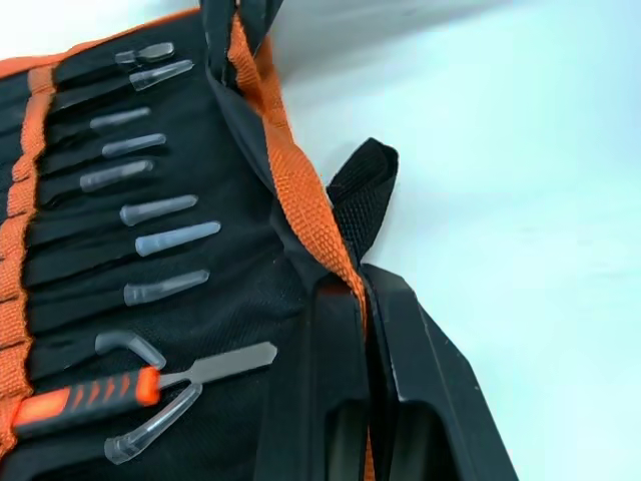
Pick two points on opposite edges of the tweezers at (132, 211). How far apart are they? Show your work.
Real span ≈ 6.4 cm
Edge pixels: (28, 234), (197, 198)
Span in pixels = √((197 - 28)² + (234 - 198)²) = 173 px
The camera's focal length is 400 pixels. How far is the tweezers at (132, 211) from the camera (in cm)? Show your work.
Distance = focal length × real span / span in pixels = 400 × 6.4 / 173 = 14.8 cm
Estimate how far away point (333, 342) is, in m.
0.064
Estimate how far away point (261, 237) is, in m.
0.121
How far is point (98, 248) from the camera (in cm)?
13.4
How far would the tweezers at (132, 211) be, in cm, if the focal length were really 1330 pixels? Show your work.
Distance = focal length × real span / span in pixels = 1330 × 6.4 / 173 = 49.2 cm
